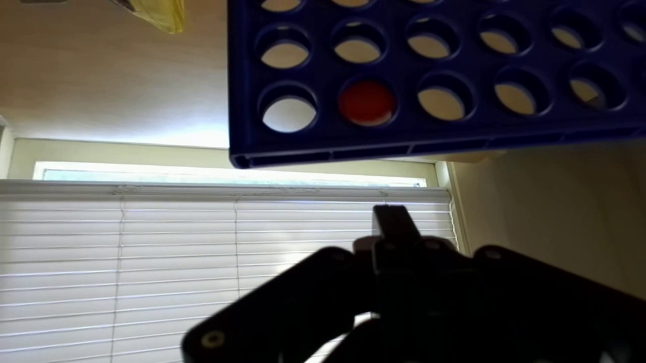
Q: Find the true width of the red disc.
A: 2.5 centimeters
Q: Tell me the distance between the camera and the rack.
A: 15.3 centimeters
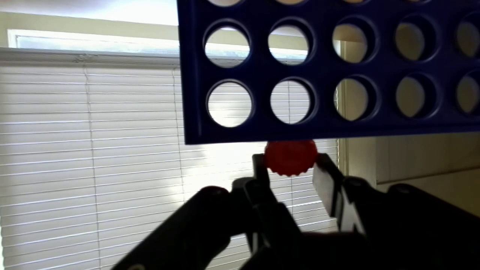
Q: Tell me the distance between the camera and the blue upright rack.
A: 14.7 centimeters
